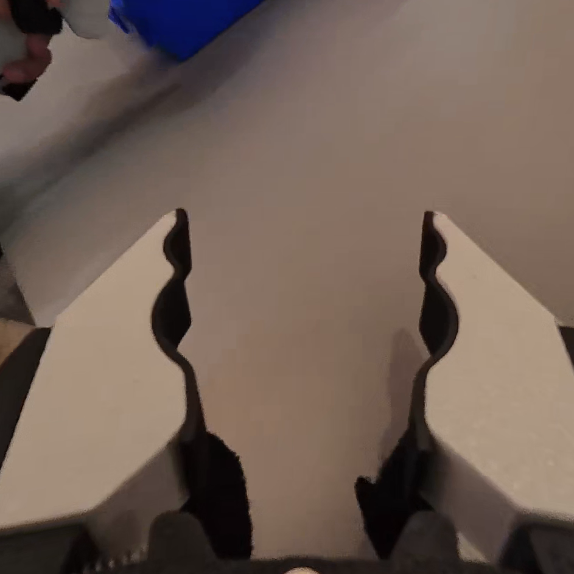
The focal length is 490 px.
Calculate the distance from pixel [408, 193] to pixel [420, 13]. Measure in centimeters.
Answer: The 3D distance between pixel [408, 193] and pixel [420, 13] comes to 15.5 cm.
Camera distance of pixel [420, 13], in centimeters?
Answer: The range from the camera to pixel [420, 13] is 30.5 cm.
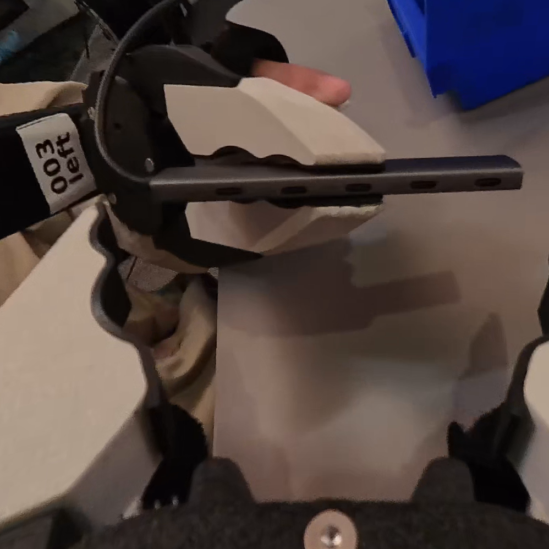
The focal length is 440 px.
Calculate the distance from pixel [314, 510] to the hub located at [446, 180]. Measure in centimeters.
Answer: The 3D distance between pixel [314, 510] and the hub located at [446, 180] comes to 10.7 cm.
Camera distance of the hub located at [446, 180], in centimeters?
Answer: The range from the camera to the hub located at [446, 180] is 13.0 cm.
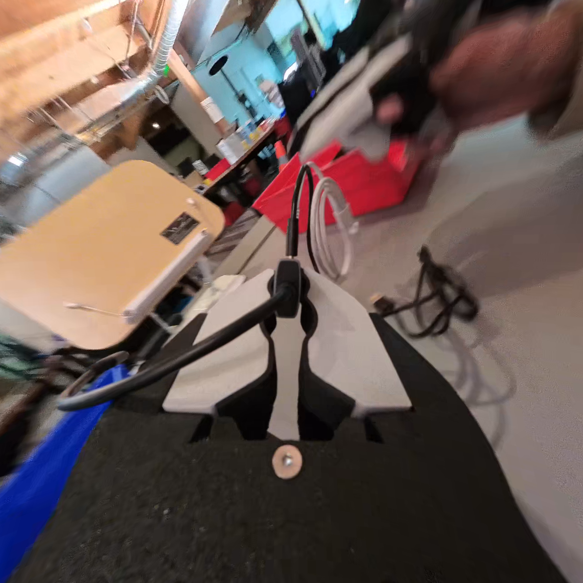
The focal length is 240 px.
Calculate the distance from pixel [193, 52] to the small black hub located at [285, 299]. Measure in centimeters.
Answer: The 3D distance between pixel [193, 52] and the small black hub located at [285, 299] comes to 667.4 cm.
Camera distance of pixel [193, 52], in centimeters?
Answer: The range from the camera to pixel [193, 52] is 462.9 cm.
